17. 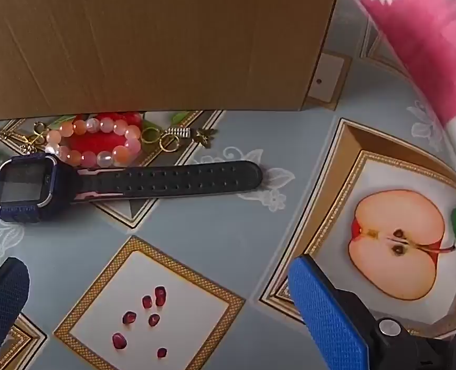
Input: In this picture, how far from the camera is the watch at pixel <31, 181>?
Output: 131 millimeters
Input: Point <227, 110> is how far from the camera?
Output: 166 millimeters
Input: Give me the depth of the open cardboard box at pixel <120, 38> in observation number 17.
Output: 115 millimeters
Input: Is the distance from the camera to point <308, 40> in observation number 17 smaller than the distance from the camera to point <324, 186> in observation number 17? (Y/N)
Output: Y
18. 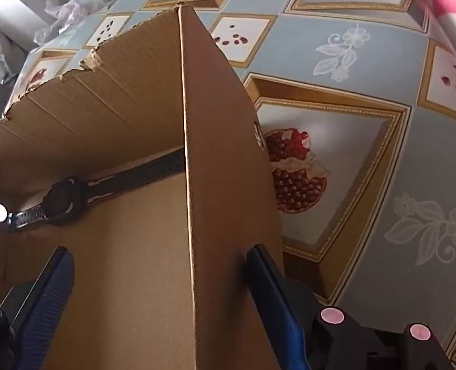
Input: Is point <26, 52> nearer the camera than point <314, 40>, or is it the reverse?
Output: Point <314, 40>
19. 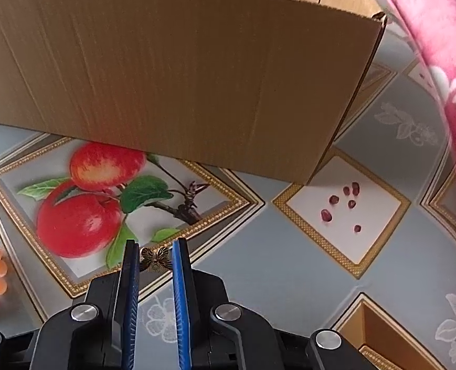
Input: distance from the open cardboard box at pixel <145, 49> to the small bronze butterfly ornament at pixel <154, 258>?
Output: 99 millimeters
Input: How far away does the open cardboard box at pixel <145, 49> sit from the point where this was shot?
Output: 124 millimeters
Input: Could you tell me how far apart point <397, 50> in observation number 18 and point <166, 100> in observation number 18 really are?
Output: 157 millimeters
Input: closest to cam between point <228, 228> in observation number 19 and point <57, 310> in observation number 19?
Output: Point <57, 310> in observation number 19
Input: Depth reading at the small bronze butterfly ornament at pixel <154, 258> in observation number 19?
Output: 155 millimeters
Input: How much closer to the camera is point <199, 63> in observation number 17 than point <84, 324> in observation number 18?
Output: 68 millimeters
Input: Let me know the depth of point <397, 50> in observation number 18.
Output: 180 millimeters
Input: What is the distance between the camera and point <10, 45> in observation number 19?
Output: 126 millimeters
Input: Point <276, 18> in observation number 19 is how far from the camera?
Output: 105 millimeters
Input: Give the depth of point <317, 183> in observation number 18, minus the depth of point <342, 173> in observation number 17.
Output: 25 millimeters
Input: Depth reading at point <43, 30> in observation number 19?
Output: 118 millimeters
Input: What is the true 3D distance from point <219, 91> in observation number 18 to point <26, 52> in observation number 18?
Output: 1764 millimeters
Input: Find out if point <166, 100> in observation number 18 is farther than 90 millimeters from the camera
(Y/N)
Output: Y
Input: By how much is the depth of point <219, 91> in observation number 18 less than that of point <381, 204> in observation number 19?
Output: 39 millimeters
